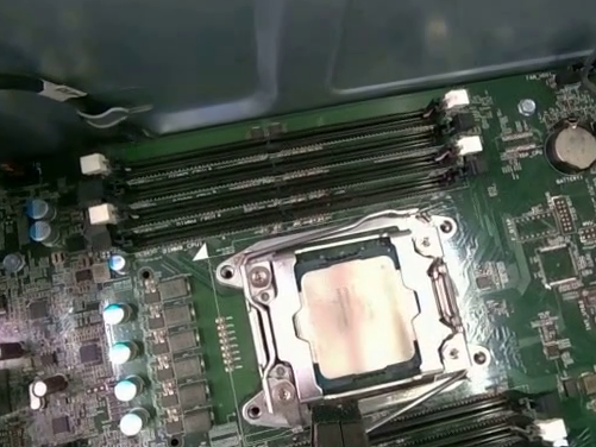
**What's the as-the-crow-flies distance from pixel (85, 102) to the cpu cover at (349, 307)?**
12.3 cm

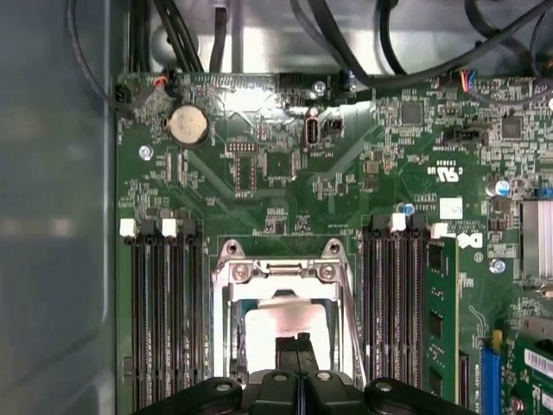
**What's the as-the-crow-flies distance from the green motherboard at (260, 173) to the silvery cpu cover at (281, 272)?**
5.5 cm

